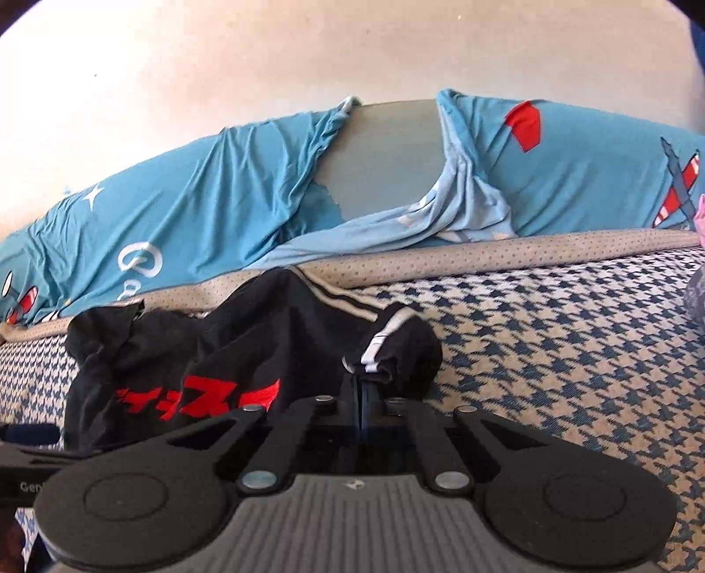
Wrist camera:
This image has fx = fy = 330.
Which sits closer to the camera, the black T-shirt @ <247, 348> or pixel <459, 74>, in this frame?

The black T-shirt @ <247, 348>

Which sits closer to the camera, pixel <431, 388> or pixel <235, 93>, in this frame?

Pixel <431, 388>

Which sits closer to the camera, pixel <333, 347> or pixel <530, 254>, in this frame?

Pixel <333, 347>

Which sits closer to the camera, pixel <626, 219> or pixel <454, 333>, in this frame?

Pixel <454, 333>

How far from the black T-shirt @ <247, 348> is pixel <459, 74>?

About 39.9cm

